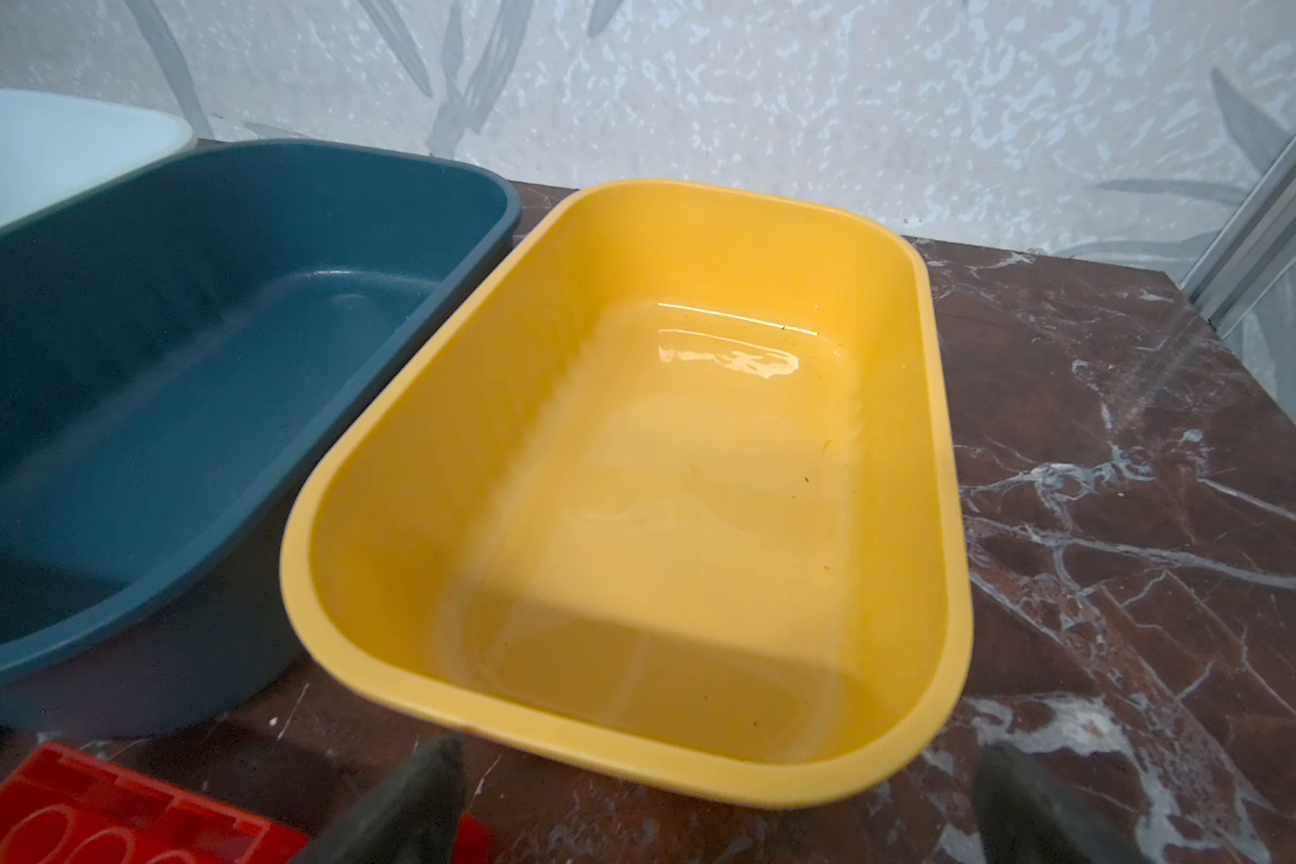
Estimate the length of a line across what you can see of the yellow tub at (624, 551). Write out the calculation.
Actual size ~ 16.2 cm
Edge pixels: (374, 402), (964, 554)
Size in the image = sqrt((964 - 374)**2 + (554 - 402)**2) = 609 px
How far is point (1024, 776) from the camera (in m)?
0.081
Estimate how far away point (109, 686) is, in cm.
11.8
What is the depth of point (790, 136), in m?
0.380
